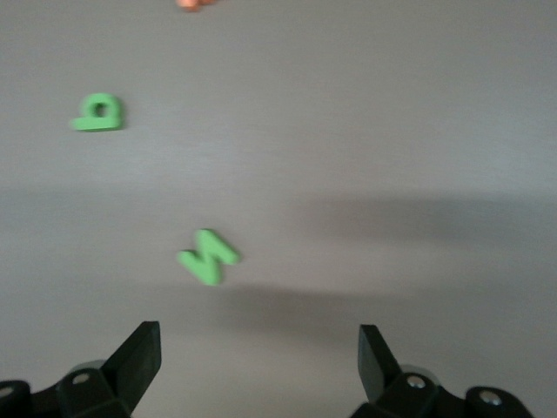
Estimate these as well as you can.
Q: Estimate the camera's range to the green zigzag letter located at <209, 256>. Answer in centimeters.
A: I'd estimate 23 cm.
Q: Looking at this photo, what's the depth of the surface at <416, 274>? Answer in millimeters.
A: 232 mm, roughly.
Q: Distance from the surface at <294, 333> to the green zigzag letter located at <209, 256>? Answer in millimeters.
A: Around 82 mm.
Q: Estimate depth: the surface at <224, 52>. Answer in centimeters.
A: 23 cm, roughly.
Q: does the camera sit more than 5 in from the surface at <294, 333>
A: yes
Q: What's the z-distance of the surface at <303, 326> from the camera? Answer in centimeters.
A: About 24 cm from the camera.
